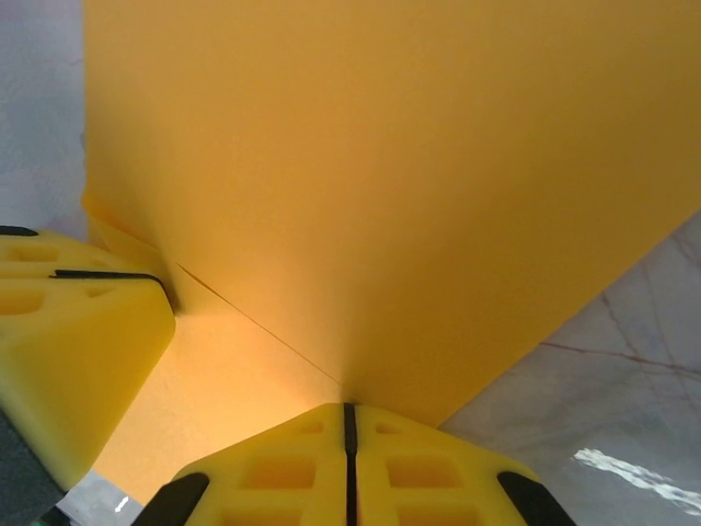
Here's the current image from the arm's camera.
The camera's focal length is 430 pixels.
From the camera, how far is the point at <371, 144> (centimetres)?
6.2 centimetres
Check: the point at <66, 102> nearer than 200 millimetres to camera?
Yes
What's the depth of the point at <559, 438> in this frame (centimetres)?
7.0 centimetres
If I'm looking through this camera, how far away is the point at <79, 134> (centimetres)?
9.4 centimetres
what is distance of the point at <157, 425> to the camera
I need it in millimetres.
149 millimetres
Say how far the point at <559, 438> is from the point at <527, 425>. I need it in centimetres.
0.5 centimetres
